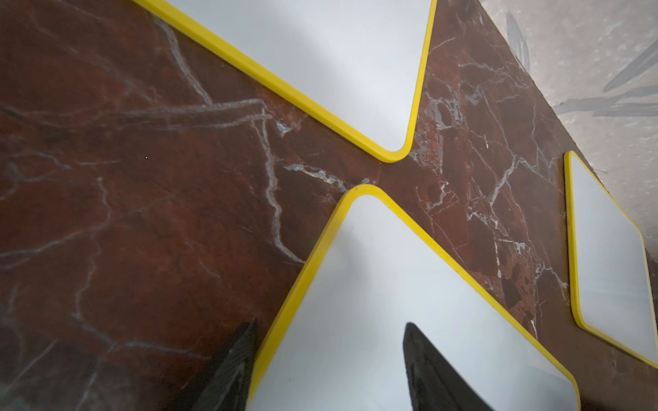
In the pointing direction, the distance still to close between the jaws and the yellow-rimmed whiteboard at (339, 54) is 10 cm.
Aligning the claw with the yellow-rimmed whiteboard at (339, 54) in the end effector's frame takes 1 cm right and 10 cm up.
